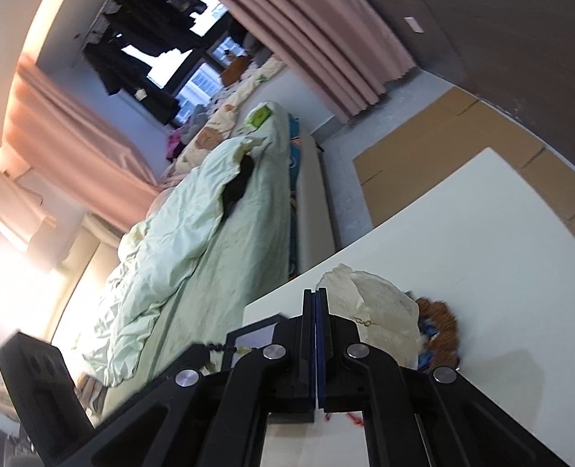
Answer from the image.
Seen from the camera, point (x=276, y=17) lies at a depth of 114cm.
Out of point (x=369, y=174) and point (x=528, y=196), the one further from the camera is point (x=369, y=174).
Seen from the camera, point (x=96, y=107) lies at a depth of 191cm.
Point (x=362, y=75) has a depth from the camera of 137cm.
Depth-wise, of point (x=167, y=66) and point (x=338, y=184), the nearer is point (x=338, y=184).
